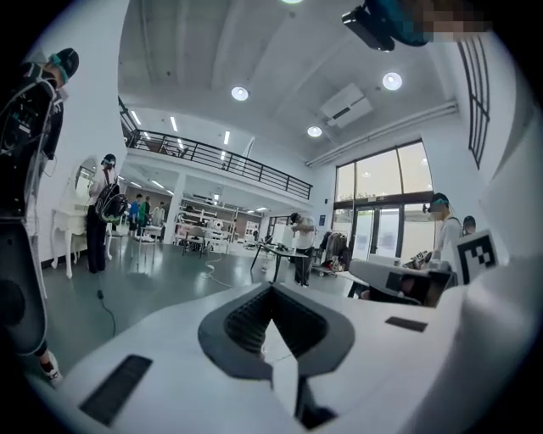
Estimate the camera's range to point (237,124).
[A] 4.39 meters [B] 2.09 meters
A

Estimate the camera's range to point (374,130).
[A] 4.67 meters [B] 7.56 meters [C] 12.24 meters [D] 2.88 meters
D

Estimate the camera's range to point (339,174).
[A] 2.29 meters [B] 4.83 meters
B

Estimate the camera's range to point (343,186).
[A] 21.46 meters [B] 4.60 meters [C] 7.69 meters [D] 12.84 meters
B

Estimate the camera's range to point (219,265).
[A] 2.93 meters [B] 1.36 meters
A

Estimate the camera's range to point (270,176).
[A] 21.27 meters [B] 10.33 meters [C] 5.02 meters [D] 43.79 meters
C

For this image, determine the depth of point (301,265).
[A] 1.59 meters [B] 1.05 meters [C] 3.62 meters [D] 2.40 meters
D

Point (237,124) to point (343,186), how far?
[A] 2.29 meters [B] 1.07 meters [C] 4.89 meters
C

